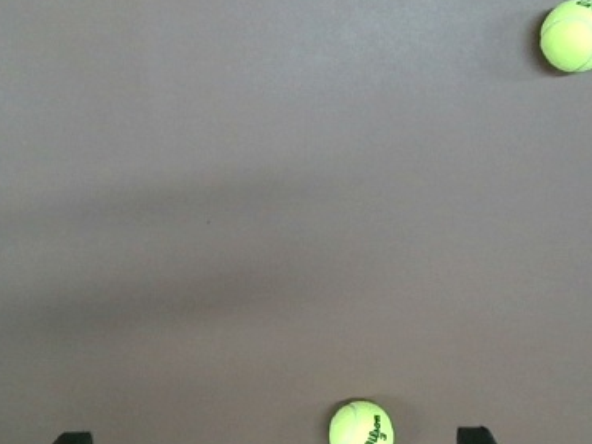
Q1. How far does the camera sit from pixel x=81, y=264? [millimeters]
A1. It's about 653mm away.

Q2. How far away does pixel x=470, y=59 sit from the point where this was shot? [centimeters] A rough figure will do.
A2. Roughly 60cm.

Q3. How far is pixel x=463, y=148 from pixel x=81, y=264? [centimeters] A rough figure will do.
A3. ~41cm

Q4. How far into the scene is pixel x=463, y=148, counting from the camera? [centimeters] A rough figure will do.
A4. 62cm.

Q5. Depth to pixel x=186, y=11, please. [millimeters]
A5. I'd estimate 593mm.

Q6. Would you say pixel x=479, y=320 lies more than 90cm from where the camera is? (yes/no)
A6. No.

